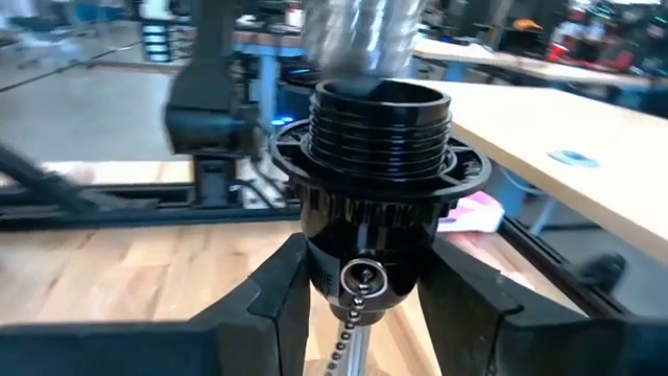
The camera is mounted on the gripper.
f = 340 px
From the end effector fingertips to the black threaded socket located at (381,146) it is 4 cm.
